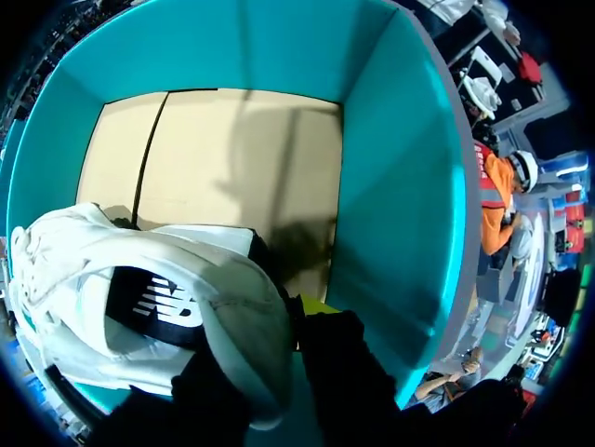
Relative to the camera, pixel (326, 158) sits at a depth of 19 cm.
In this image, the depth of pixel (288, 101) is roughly 18 cm.
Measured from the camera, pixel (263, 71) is 15 cm away.
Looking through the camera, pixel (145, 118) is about 17 cm away.
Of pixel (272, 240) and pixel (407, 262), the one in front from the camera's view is pixel (407, 262).
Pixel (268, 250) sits 17 cm from the camera.
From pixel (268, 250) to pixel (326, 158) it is 10 cm.
